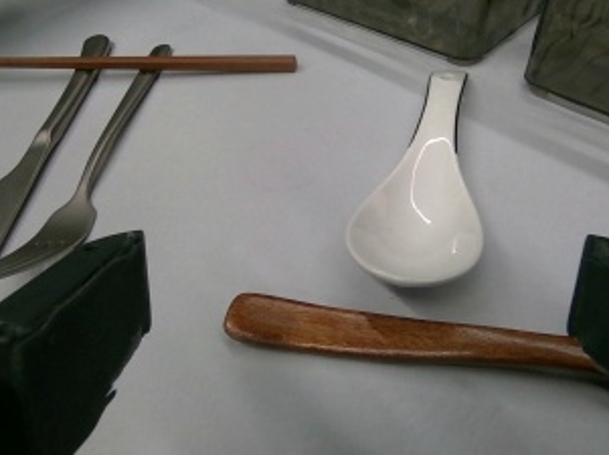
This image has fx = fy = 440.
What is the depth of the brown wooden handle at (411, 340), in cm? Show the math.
True size ≈ 1.2 cm
Endpoints: (409, 361), (415, 319)
Size in pixels = √((415 - 409)² + (361 - 319)²) = 42 px
Depth = focal length · true size / size in pixels = 440 · 1.2 / 42 = 12.6 cm
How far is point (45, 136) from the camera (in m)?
0.228
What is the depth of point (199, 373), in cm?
13.6
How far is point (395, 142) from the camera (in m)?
0.189
